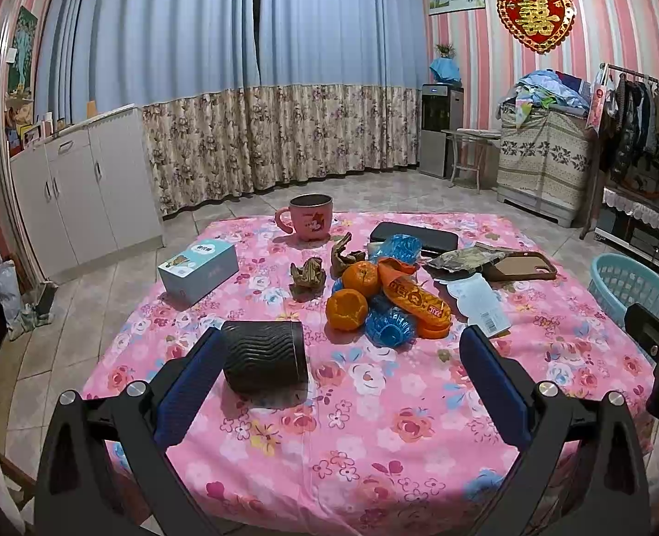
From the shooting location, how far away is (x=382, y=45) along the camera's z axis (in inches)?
87.92

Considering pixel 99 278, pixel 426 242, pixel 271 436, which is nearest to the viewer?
pixel 271 436

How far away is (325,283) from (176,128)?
2.16 metres

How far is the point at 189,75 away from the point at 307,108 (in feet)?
3.65

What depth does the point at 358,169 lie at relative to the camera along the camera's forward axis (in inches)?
112.14

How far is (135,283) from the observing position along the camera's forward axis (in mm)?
1294

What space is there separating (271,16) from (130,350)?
2.64m

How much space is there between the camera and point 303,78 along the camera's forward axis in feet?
6.99

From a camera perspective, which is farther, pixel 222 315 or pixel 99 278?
pixel 99 278

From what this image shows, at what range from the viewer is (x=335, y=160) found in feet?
8.85

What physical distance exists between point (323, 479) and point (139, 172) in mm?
1817

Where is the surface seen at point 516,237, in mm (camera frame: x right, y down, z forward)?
(382, -58, 491)

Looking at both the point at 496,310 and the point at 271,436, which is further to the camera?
the point at 496,310

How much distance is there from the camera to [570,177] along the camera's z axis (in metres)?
1.45

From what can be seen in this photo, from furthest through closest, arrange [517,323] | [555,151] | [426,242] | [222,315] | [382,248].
[555,151], [426,242], [382,248], [222,315], [517,323]

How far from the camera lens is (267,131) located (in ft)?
7.20

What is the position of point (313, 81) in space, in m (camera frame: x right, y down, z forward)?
(-0.163, -1.682, 2.186)

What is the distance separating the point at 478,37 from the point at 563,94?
1.28m

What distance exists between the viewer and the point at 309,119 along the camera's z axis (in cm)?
236.1

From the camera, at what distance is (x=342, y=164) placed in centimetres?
275.2

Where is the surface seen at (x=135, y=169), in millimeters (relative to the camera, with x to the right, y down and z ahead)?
(-1173, -566, 1349)

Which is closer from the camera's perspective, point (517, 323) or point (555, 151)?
point (517, 323)

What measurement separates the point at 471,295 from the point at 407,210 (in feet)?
5.76
